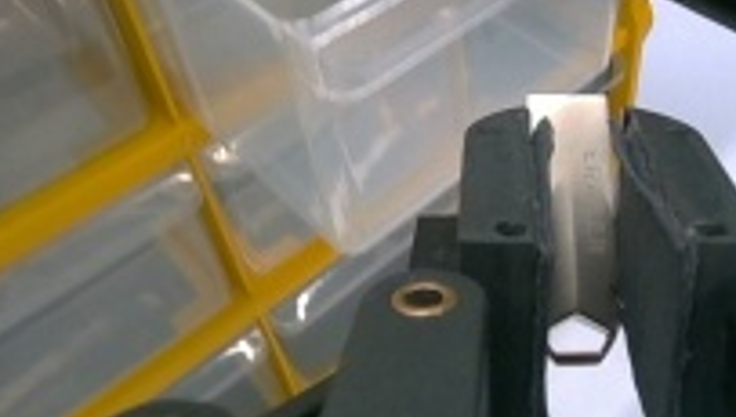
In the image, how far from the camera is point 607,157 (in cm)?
9.5

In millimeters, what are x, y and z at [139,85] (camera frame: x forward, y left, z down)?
(252, 68, -38)

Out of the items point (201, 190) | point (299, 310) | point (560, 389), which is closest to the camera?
point (201, 190)

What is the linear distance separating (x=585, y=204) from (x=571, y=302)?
12mm

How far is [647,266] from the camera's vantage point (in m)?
0.082

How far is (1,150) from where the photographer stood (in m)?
0.234

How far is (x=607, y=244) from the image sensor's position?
0.301 feet

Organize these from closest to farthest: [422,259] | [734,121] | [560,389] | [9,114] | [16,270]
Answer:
[422,259]
[9,114]
[16,270]
[560,389]
[734,121]

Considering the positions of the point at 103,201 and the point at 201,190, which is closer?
the point at 103,201

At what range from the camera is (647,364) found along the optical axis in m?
0.084

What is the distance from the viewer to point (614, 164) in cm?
9.4

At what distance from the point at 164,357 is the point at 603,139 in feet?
0.835

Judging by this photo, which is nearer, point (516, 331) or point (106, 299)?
point (516, 331)

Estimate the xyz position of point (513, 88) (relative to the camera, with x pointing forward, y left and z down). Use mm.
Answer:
(222, -42, -34)

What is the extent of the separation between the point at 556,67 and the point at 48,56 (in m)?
0.143

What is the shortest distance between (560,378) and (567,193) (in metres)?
0.344

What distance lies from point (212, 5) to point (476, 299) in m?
0.130

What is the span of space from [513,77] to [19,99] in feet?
0.443

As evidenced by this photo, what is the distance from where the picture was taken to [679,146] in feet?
0.298

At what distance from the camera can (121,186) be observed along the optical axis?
0.258 metres

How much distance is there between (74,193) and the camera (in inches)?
9.83

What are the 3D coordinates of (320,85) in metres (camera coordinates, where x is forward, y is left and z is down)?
(0.161, 0.009, -0.025)
